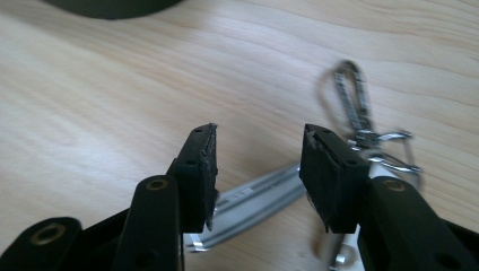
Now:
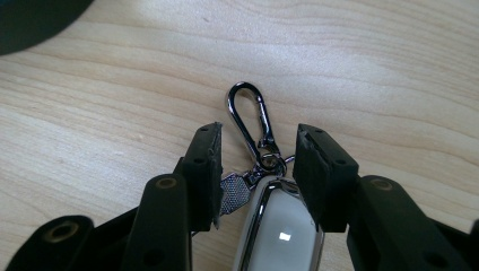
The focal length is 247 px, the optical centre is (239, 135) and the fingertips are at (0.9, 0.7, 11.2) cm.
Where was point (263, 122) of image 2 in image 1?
[359, 102]
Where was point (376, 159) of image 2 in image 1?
[463, 147]
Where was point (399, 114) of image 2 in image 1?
out of view
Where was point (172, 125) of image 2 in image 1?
[273, 96]
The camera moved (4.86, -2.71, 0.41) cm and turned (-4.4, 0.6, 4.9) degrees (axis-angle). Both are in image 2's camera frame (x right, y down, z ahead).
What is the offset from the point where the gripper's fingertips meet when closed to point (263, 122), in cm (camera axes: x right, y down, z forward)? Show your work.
Match in image 1: (359, 102)
Lens distortion: small
Corrected for the turn = (359, 102) rotated by (4.4, -0.6, -4.9) degrees = (353, 73)
Parallax in x = 353 - 263 = 90 px
Pixels from centre = 353 - 239 = 114 px
Depth = (focal length · move right - pixels from centre · move ahead) / parallax = (247 · 4.86 - 114 · 0.41) / 90 = (1200.42 - 46.74) / 90 = 1153.68 / 90 = 12.8 cm
Right of the camera = (x - centre x) · depth / focal length = (263 - 239) · 12.8 / 247 = 1.2 cm
Down from the camera = (y - centre y) · depth / focal length = (122 - 135) · 12.8 / 247 = -0.7 cm
Offset = (right, down, depth) - fingertips = (1.2, -0.7, 12.8) - (0.9, 0.7, 11.2) = (0.3, -1.4, 1.6) cm
Would the fingertips close on that exact spot? no
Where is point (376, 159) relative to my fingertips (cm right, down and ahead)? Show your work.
Match in image 1: (463, 147)
Lens distortion: small
Corrected for the turn = (463, 147) rotated by (4.4, -0.6, -4.9) degrees = (458, 109)
Parallax in x = 458 - 376 = 82 px
Pixels from centre = 458 - 239 = 219 px
Depth = (focal length · move right - pixels from centre · move ahead) / parallax = (247 · 4.86 - 219 · 0.41) / 82 = (1200.42 - 89.79) / 82 = 1110.63 / 82 = 13.5 cm
Right of the camera = (x - centre x) · depth / focal length = (376 - 239) · 13.5 / 247 = 7.5 cm
Down from the camera = (y - centre y) · depth / focal length = (159 - 135) · 13.5 / 247 = 1.3 cm
Offset = (right, down, depth) - fingertips = (7.5, 1.3, 13.5) - (0.9, 0.7, 11.2) = (6.6, 0.6, 2.3) cm
Would the fingertips close on that exact spot? no
